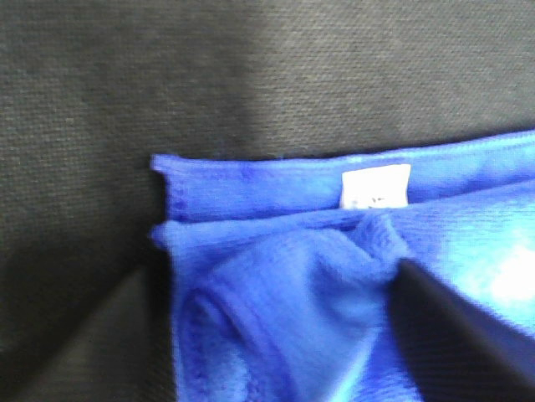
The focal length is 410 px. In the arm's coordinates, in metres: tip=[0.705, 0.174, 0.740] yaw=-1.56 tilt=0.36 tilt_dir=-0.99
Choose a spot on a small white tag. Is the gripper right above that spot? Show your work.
Small white tag: at (376, 187)
Going straight down, the gripper lands at: (265, 291)
Gap right in the image ≈ 0.038 m
Gap up in the image ≈ 0.029 m
Image right, in the arm's axes = (cos(yaw), sin(yaw)) = (cos(-1.56), sin(-1.56)) = (0.011, -1.000)
Image up, in the arm's axes = (-sin(yaw), cos(yaw)) = (1.000, 0.011)
Move = gap right × image right + gap up × image up = 0.038 × (0.011, -1.000) + 0.029 × (1.000, 0.011) = (0.029, -0.038) m
Goal = tip + move = (0.705, 0.174) + (0.029, -0.038) = (0.734, 0.136) m
Distance to move = √(0.029² + (-0.038)²) = 0.048 m
Lined up (within 0.02 m)? 0.048 ≥ 0.02, so no
